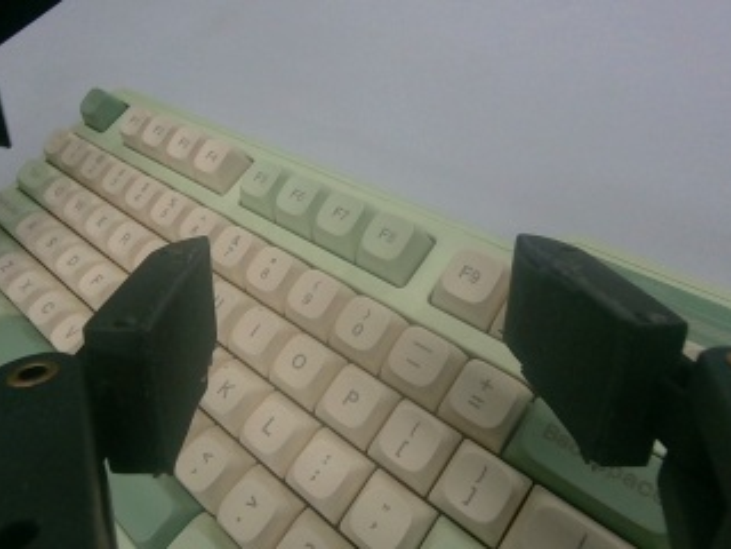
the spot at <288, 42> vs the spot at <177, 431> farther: The spot at <288, 42>.
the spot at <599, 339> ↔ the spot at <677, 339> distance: 0.4 in.
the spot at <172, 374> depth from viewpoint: 2.9 in.
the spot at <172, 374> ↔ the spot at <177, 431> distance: 0.4 in.
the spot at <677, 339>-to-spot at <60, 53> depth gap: 11.2 in.
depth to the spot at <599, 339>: 3.1 in.
